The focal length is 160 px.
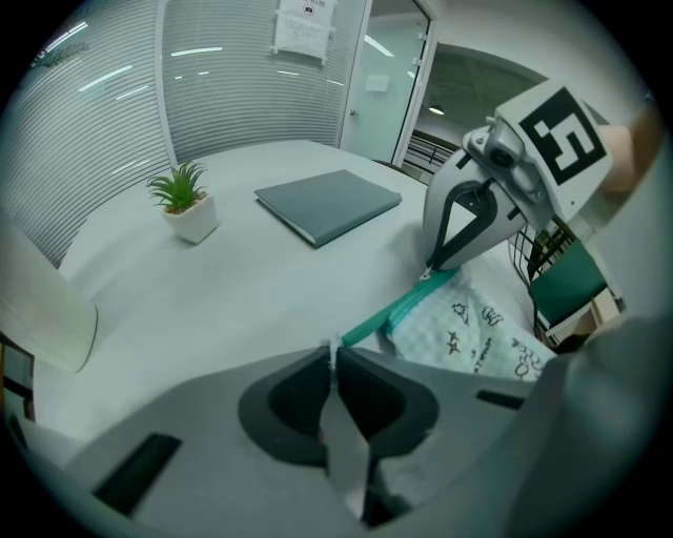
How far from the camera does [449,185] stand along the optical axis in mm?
112

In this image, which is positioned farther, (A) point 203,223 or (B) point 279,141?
(B) point 279,141

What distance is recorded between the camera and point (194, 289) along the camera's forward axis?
0.392 feet

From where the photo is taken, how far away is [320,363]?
3.48 inches

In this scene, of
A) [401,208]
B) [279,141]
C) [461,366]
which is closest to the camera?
[461,366]

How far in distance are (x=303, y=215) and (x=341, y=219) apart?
4.6 centimetres

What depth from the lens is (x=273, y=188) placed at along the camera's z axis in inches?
8.94

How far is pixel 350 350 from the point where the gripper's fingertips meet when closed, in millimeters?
12

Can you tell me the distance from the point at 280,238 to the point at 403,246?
15.3 centimetres

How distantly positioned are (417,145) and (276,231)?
2297 millimetres

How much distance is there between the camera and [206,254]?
147 mm

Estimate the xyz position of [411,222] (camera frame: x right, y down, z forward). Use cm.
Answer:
(12.5, -7.6, 23.9)

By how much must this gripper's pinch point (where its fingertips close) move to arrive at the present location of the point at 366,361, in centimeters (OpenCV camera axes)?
(0.9, -0.2, -3.0)

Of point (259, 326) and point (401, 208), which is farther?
point (401, 208)

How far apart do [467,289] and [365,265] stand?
115 mm

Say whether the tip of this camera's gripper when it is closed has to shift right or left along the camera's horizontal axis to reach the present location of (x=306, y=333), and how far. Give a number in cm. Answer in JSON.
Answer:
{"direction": "left", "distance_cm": 3.0}

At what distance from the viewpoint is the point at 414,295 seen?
4.93 inches

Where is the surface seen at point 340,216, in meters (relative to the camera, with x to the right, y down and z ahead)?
(0.006, -0.065, 0.194)

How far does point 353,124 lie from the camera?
63.54 inches

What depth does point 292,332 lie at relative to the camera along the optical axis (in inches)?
4.44

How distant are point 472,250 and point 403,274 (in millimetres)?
74

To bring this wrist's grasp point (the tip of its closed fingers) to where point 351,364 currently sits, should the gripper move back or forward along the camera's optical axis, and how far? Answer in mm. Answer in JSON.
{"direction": "back", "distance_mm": 25}

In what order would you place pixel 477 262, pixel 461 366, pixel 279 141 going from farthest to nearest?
pixel 279 141, pixel 477 262, pixel 461 366

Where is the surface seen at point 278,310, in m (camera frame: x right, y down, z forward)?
(-0.046, 0.034, 0.122)

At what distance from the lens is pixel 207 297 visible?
0.12 m

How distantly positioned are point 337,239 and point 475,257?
22.3 centimetres

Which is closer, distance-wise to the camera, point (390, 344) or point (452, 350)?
point (452, 350)
